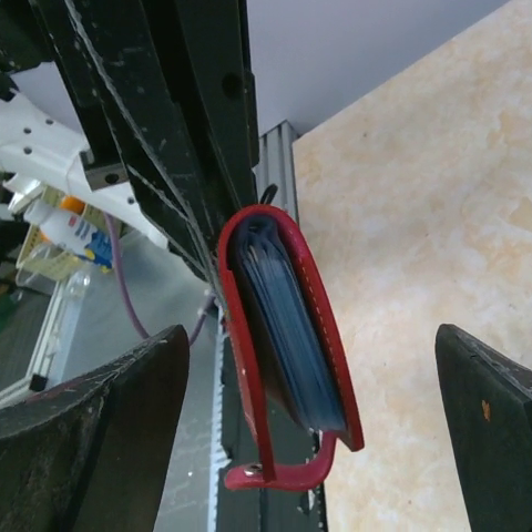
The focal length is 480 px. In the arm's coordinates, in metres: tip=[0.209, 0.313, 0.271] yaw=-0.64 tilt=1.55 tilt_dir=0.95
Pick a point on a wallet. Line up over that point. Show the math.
Wallet: pixel (280, 318)
Where the gripper would land: (312, 335)
Error right in the picture ≈ 0.002 m
Error up in the picture ≈ -0.005 m (as if seen from straight overhead; perspective puts the point's pixel above the landing spot)
Picture right, in the arm's axes = (cos(yaw), sin(yaw)) = (cos(-0.64), sin(-0.64)) = (0.802, -0.597)
Picture up, in the arm's axes = (-sin(yaw), cos(yaw)) = (0.597, 0.802)
Move = error right · picture right + error up · picture up = 0.002 · (0.802, -0.597) + (-0.005) · (0.597, 0.802) = (-0.001, -0.005) m
Goal = tip + move = (0.209, 0.313) + (-0.001, -0.005) = (0.208, 0.308) m
Length of the move = √((-0.001)² + (-0.005)²) = 0.005 m
Lined up before the move (within 0.02 m)? 0.005 < 0.02, so yes
